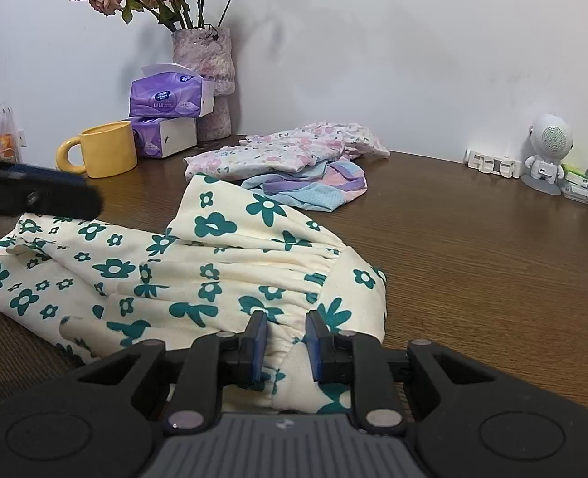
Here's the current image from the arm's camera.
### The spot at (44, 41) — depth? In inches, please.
34.8 inches or so.

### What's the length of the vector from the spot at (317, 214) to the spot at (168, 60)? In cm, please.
roughly 66.9 centimeters

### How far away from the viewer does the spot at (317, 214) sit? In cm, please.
Close to 36.2 centimeters.

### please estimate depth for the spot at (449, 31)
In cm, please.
I'd say 48.2 centimeters.

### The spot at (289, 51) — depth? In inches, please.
It's 24.5 inches away.

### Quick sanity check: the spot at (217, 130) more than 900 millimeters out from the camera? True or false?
False

